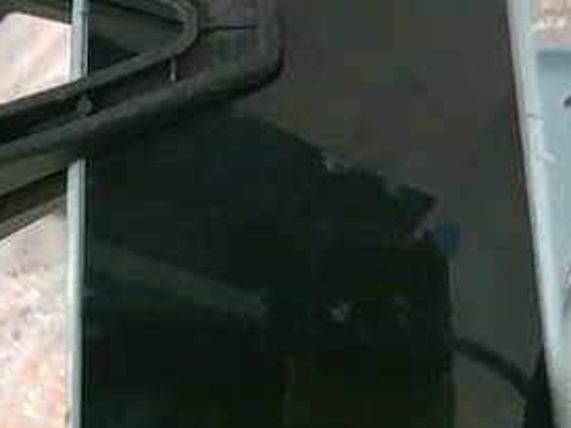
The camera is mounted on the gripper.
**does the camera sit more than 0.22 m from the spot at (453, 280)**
No.

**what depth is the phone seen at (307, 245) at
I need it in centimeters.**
12.4 cm.

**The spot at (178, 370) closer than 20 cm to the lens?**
Yes.

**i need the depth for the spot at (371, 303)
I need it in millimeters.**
122 mm.

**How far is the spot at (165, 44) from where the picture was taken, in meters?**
0.130 m.

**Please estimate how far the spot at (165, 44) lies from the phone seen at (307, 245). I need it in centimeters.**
4.0 cm.

